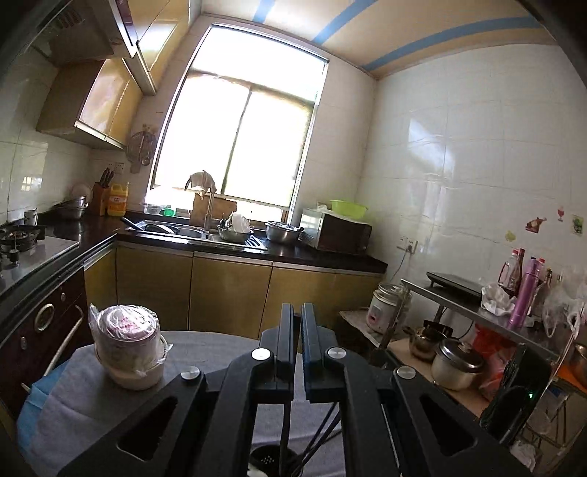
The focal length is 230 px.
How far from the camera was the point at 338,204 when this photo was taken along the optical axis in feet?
5.255

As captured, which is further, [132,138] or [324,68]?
[324,68]

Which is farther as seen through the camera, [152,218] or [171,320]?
[152,218]

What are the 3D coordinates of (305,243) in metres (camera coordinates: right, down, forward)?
(0.087, -0.063, 1.639)

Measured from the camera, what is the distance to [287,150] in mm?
1707

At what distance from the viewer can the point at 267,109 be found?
1551 mm

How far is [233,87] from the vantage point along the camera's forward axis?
1.391m

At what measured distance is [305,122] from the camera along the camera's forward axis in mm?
1694

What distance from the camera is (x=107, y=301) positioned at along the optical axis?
766 millimetres

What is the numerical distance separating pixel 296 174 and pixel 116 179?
1.428m

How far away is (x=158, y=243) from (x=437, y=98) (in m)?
2.043

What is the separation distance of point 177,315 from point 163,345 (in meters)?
0.748

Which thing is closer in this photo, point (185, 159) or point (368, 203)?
point (185, 159)

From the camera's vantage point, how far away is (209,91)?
1.334 m

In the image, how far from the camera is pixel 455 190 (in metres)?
1.067

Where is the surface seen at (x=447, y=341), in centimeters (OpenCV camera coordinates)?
(57.9, 33.9, 65.4)

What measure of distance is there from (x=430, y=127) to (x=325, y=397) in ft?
5.832
